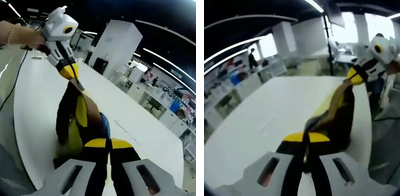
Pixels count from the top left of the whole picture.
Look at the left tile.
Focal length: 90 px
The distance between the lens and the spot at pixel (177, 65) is 3.4 metres.
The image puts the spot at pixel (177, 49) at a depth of 2.2 metres.
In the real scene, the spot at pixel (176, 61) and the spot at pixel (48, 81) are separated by 5.3 metres, point to point.
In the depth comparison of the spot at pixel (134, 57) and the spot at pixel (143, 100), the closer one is the spot at pixel (143, 100).
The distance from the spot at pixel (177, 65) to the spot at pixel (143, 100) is 3.5 metres.
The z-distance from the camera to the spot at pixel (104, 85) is 1.1 metres.
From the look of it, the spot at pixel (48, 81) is 0.7 metres from the camera.
